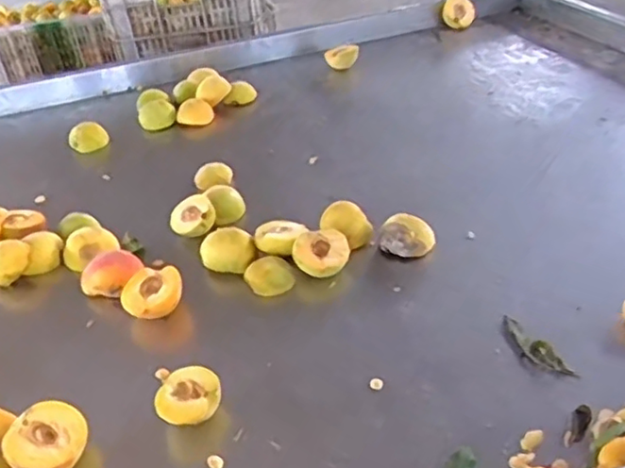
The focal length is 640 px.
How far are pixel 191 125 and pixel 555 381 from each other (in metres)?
0.775

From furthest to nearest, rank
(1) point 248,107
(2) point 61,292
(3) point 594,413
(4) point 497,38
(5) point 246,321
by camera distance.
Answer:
(4) point 497,38 > (1) point 248,107 > (2) point 61,292 > (5) point 246,321 > (3) point 594,413

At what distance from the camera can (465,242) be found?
76.7cm

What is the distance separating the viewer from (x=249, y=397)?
1.956ft

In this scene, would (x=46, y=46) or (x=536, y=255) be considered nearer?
(x=536, y=255)

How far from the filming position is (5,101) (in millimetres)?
1289

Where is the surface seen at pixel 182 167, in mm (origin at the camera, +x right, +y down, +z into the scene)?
(-204, -105, 1006)

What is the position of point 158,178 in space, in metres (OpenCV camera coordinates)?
(-0.235, -0.084, 0.972)

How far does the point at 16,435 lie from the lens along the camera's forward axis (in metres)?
0.526

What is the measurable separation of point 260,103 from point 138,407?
28.30 inches

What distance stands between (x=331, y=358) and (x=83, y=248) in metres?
0.359

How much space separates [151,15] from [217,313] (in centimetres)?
107.6

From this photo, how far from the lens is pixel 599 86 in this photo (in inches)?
43.01

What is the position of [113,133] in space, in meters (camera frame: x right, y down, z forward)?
(-0.346, -0.175, 1.111)

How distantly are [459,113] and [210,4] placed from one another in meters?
0.803

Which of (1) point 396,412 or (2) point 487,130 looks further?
(2) point 487,130

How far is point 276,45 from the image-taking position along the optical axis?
148.3cm

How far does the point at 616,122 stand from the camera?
0.978 metres

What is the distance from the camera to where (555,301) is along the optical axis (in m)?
0.663

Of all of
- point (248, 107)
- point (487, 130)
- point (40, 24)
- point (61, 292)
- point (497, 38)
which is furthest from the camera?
point (40, 24)

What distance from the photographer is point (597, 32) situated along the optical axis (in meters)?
1.267

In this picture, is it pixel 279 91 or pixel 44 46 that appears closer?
pixel 279 91

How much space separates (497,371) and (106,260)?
1.474 ft
